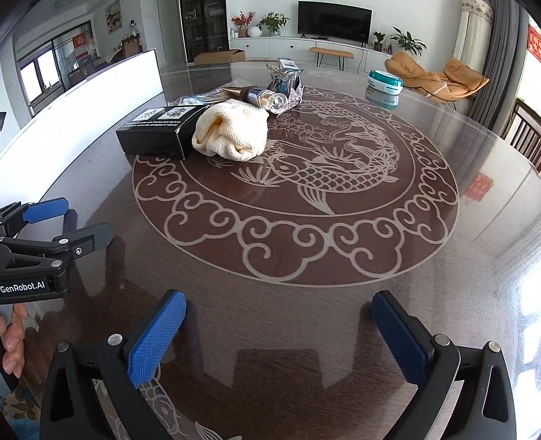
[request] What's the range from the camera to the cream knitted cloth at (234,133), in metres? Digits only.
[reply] 0.146
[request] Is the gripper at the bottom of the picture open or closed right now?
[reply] Open
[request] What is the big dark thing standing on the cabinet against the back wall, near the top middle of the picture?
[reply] It's a flat-screen television.
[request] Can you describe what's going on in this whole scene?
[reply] A gripper with blue pads reaches over a glossy dark brown table decorated with a pale scrolling pattern and a scaly creature, while a second gripper and part of a hand show at the left. A few things are gathered on the table, including a black box, a crumpled cream cloth and some shiny packaging. Behind it is a bright living room with a television on a white cabinet, potted plants and a tan lounge chair beside grey curtains.
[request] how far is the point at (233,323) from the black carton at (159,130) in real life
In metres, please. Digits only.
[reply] 0.175
